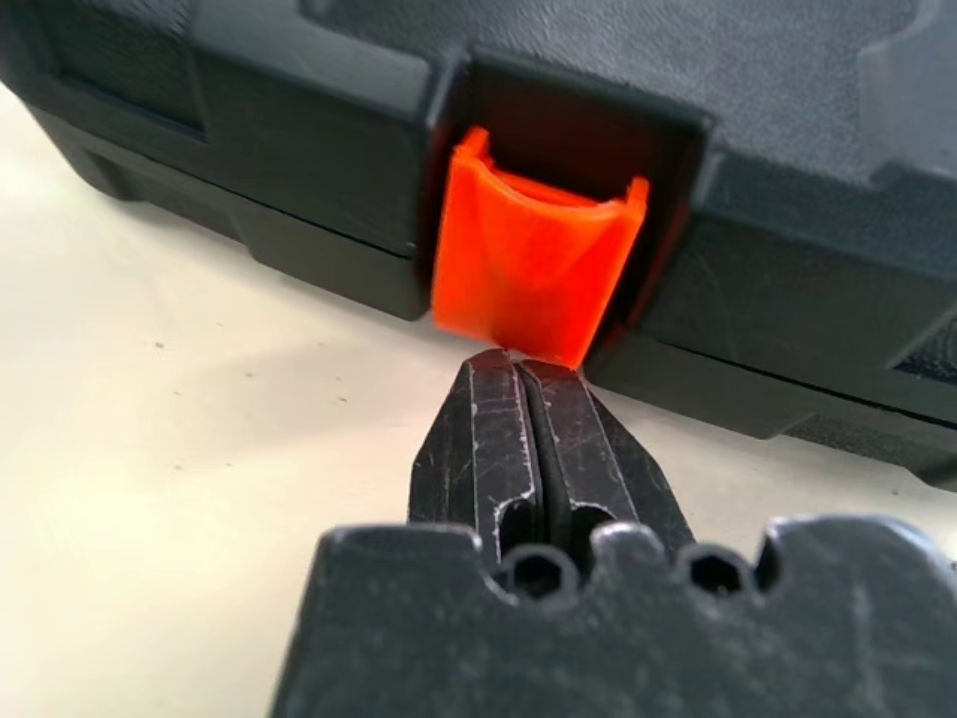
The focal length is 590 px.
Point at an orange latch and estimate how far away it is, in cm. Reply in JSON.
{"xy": [531, 264], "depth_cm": 8.3}
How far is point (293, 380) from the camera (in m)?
0.129
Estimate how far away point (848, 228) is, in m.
0.072
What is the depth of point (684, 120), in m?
0.073
